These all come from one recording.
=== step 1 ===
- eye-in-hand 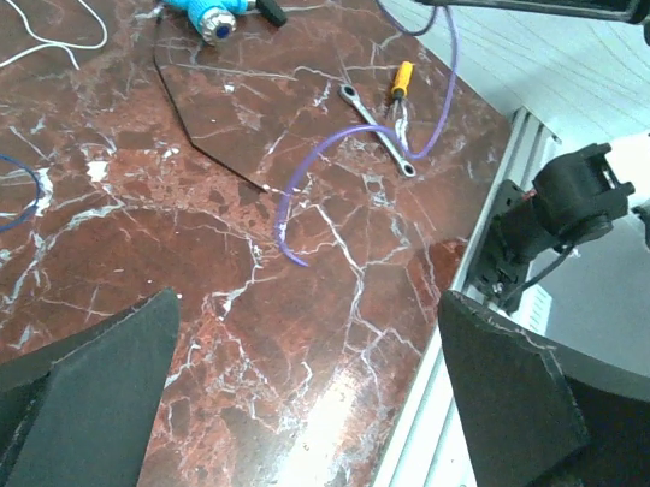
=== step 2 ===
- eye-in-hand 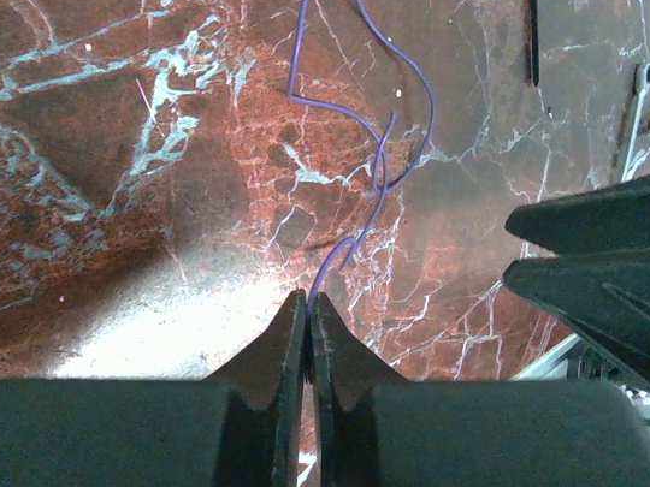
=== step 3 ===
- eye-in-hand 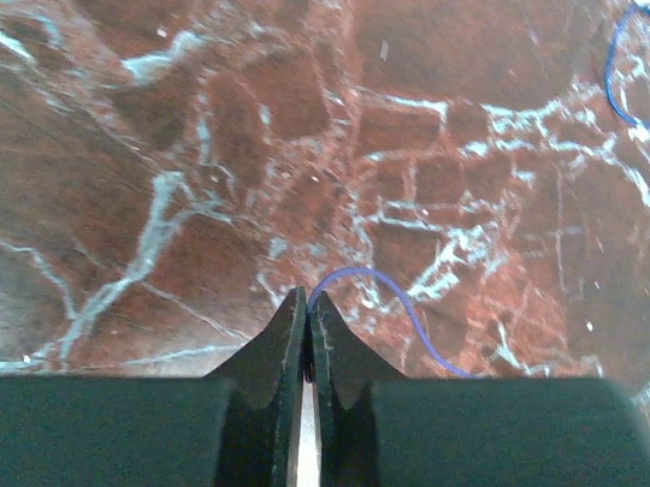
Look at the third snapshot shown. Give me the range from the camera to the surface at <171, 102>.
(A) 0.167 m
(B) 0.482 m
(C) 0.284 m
A
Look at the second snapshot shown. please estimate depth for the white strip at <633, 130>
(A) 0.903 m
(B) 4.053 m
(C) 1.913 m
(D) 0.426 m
D
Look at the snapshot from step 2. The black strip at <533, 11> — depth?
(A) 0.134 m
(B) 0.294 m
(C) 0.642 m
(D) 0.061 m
B
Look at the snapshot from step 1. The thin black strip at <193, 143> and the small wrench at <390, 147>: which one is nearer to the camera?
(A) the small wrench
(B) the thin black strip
B
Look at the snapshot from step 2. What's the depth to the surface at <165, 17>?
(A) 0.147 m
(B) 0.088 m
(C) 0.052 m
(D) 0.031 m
A
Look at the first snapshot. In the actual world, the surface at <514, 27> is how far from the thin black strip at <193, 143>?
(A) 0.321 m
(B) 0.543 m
B
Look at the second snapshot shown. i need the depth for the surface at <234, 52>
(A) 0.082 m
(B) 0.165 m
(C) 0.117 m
B
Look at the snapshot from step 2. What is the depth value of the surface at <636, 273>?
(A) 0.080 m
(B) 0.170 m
B
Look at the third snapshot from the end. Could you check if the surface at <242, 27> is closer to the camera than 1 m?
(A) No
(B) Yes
B
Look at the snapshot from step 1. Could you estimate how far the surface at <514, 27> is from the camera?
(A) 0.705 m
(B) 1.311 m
A
